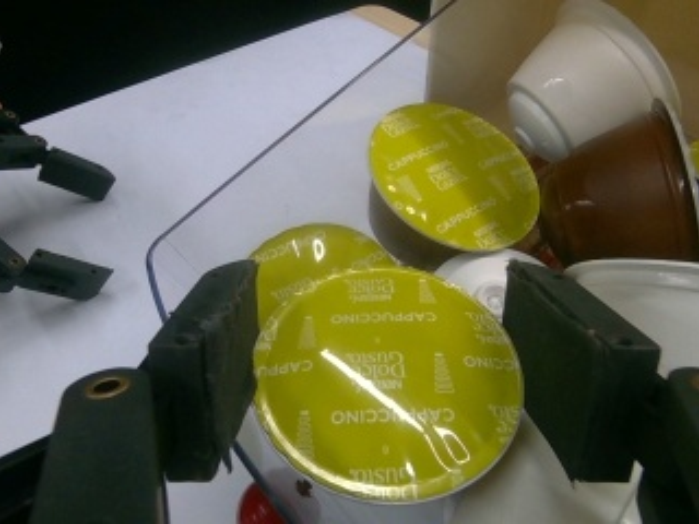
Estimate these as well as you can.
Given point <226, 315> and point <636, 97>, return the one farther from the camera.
Point <636, 97>.
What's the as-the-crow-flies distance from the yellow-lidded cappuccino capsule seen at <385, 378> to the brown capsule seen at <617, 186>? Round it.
8cm.
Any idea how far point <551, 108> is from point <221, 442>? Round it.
12cm.
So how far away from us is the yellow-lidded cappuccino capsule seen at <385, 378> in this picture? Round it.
9cm.
